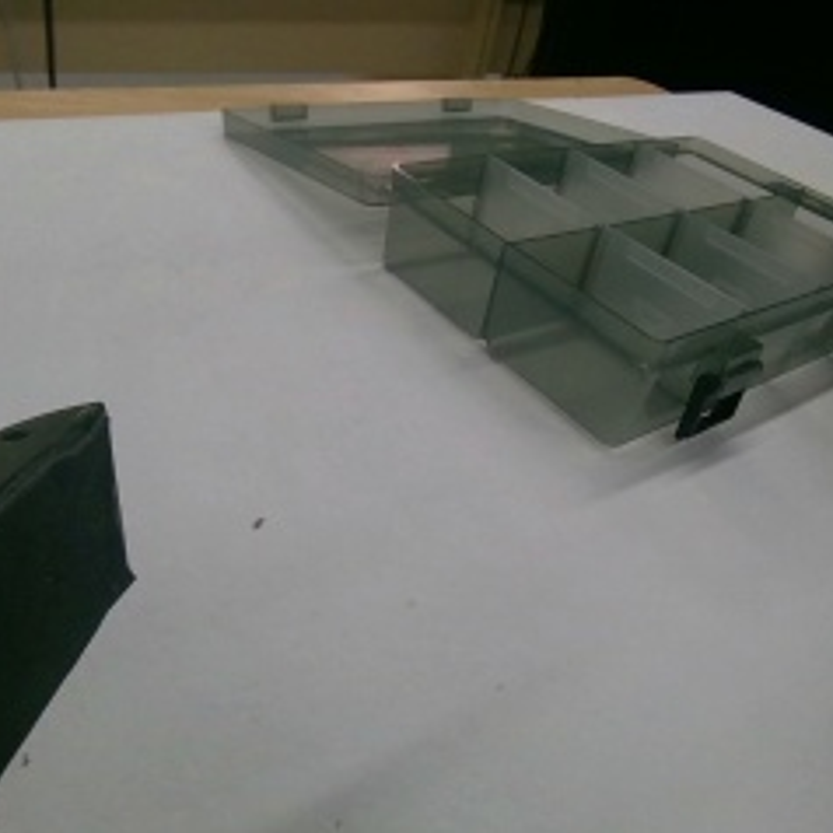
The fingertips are 8 cm off the tabletop.
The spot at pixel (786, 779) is 0 cm above the tabletop.
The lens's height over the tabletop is 15 cm.
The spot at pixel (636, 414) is 2 cm above the tabletop.
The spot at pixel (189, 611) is 0 cm above the tabletop.
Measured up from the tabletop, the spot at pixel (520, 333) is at 2 cm.
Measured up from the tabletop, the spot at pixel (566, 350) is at 2 cm.
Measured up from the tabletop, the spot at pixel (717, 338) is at 4 cm.
